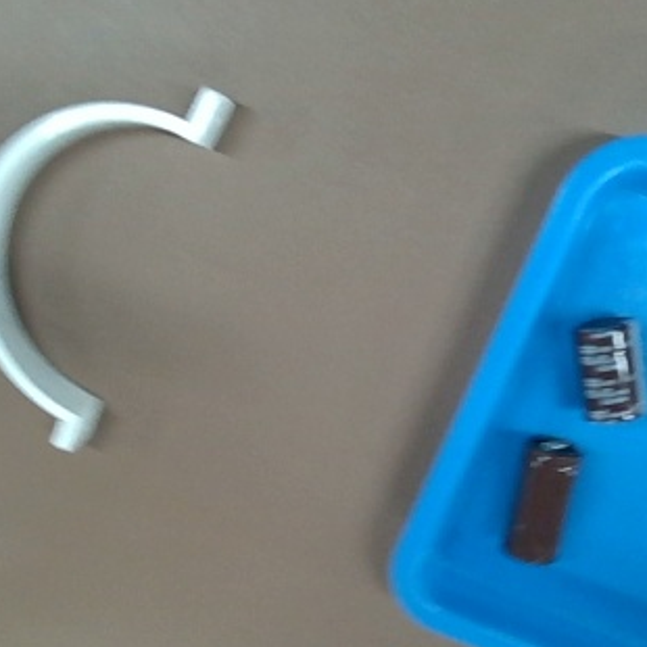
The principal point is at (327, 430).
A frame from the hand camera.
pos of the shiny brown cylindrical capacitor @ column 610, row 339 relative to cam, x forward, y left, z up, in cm 37.0, -12.9, 4.2
